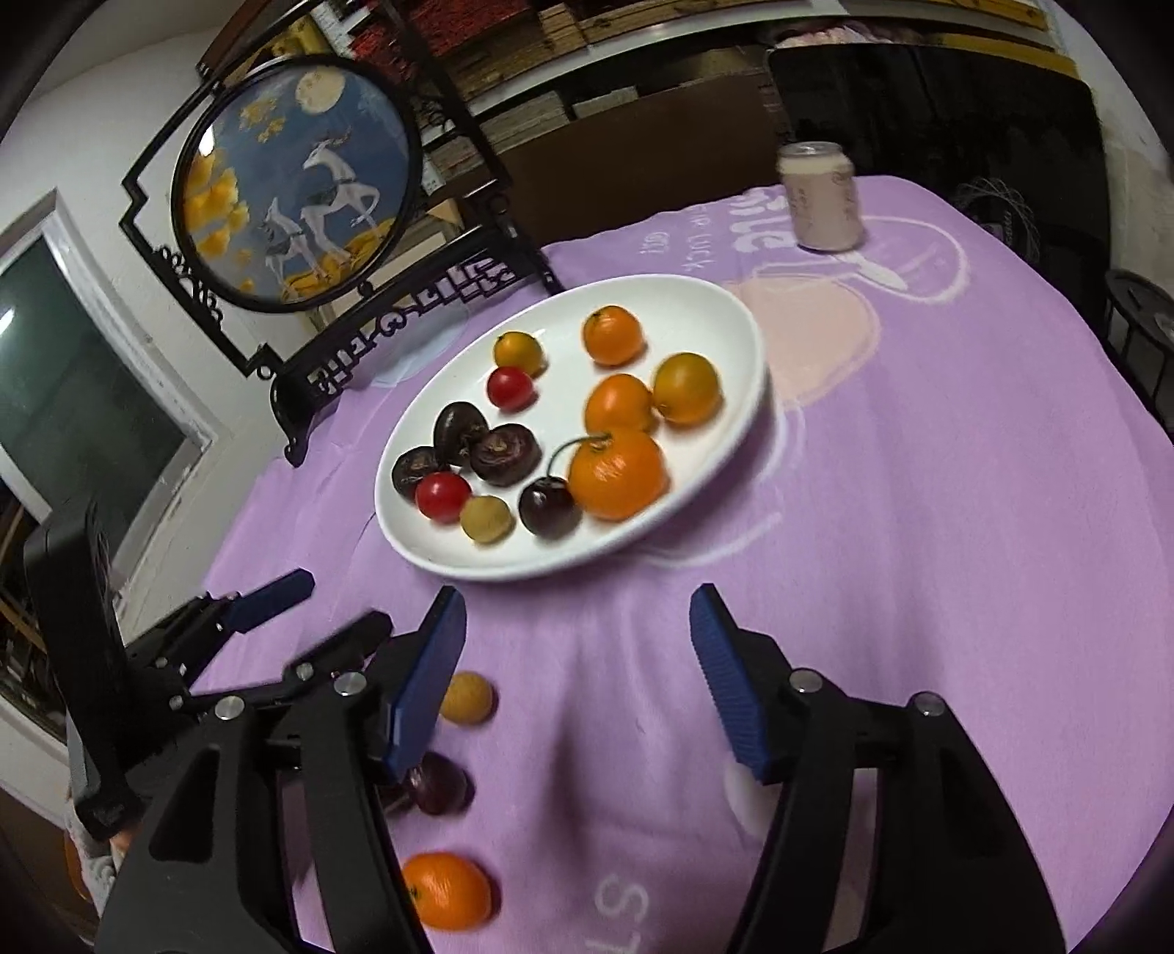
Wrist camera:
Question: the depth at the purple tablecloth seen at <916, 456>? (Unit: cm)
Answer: Roughly 16.4 centimetres from the viewpoint.

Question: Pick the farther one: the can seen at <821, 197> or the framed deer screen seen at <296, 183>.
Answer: The framed deer screen, by depth.

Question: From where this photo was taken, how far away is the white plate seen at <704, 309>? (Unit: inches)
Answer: Estimated at 10.6 inches.

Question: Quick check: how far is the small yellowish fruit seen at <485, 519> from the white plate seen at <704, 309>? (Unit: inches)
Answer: My estimate is 7.4 inches.

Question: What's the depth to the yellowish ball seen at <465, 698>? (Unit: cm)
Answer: The yellowish ball seen at <465, 698> sits about 17.2 centimetres away.

